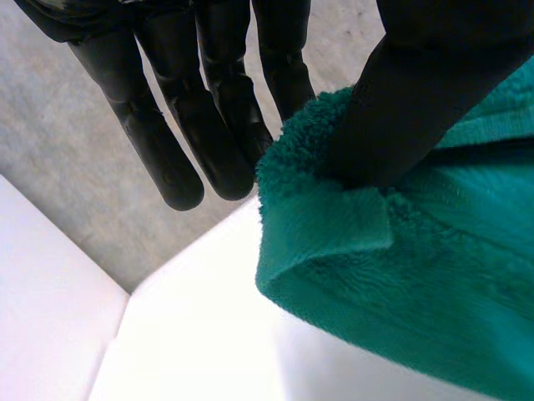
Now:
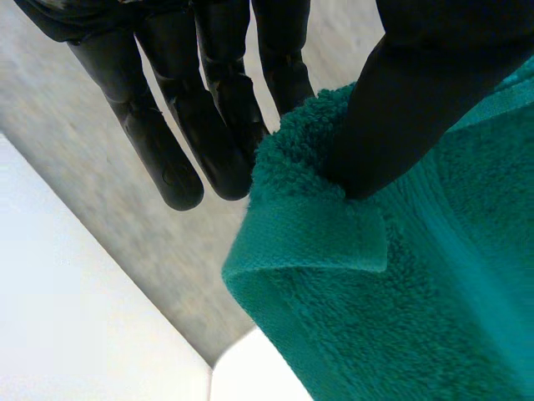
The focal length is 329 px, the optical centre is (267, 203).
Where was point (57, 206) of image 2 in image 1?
out of view
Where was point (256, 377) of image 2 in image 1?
[167, 298]
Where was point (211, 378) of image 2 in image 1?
[127, 304]
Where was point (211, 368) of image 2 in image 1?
[129, 294]
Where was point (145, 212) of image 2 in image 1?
[39, 120]
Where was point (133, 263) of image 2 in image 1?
[29, 181]
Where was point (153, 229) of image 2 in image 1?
[51, 141]
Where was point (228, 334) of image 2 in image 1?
[148, 260]
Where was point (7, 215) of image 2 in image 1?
out of view
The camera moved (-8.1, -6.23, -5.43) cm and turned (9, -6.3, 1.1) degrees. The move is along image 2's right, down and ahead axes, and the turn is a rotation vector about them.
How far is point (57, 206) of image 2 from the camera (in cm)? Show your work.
Match in image 1: out of view, so can't triangulate
Estimated depth ≈ 61.7 cm
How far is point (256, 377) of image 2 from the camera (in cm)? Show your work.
Match in image 1: (167, 298)
Lens distortion: small
Without the rotation = (167, 298) rotated by (-9, 6.3, -1.1) degrees = (203, 355)
Shift in x = 203 − 256 = -53 px
Pixels from centre = 203 − 267 = -64 px
Depth = (focal length × move right − pixels from centre × move ahead) ÷ shift = (329 × (-8.1) − (-64) × (-5.43)) ÷ (-53) = (-2664.9 − 347.52) ÷ (-53) = -3012.42 ÷ (-53) = 56.8 cm
